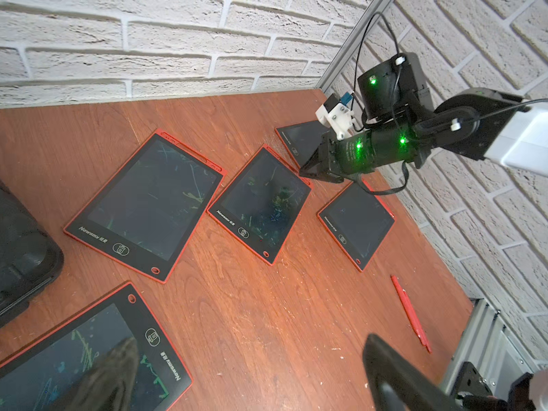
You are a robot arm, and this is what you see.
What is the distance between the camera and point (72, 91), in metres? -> 0.358 m.
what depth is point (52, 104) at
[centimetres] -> 35.3 cm.
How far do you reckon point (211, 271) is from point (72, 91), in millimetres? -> 364 mm.
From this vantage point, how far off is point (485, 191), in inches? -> 22.5 in.
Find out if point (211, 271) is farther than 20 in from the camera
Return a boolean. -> False
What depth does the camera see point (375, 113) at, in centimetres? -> 36.1 cm.
